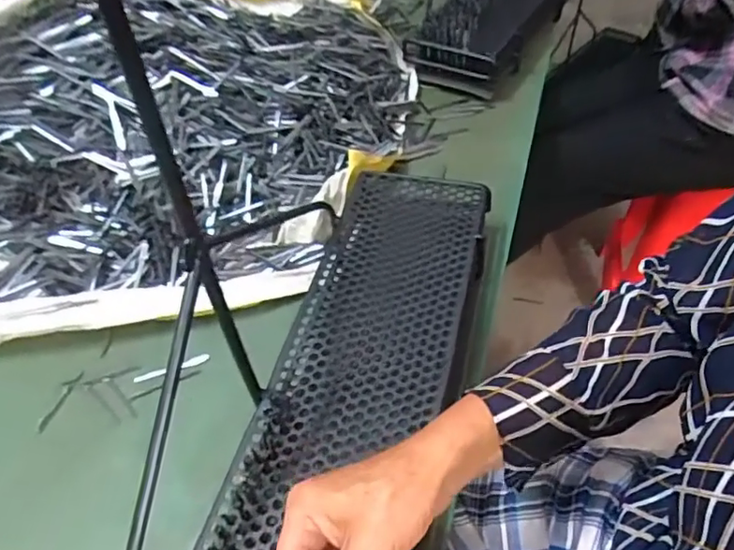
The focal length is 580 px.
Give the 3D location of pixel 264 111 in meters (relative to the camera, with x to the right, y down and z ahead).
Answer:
(-0.125, -0.205, 0.791)

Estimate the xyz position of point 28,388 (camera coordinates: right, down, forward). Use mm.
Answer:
(-308, 109, 575)

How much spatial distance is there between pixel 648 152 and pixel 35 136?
2.982ft

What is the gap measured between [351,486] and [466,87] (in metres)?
0.726

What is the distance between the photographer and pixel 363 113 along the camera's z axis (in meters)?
0.812

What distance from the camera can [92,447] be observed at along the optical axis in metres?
0.541

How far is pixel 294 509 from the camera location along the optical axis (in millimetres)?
314

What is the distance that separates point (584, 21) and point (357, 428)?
2.225 meters

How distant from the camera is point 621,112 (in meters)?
1.015

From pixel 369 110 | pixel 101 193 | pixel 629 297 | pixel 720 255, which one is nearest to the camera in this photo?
pixel 720 255

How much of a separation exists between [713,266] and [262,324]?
0.438m

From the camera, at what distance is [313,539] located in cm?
30.9

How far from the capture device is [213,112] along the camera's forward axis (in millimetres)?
792

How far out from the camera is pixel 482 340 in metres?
0.600

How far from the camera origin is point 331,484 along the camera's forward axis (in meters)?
0.313

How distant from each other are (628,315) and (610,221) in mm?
1187

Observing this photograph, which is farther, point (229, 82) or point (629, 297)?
point (229, 82)

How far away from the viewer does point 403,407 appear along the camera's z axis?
0.459m

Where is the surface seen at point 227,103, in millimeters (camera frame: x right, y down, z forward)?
(-173, -215, 799)

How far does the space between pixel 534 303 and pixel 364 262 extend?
986 millimetres

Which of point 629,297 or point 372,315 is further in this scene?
point 372,315

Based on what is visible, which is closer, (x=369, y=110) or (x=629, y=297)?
(x=629, y=297)

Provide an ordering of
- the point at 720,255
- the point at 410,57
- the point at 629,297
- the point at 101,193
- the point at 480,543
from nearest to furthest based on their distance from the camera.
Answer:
1. the point at 720,255
2. the point at 629,297
3. the point at 480,543
4. the point at 101,193
5. the point at 410,57
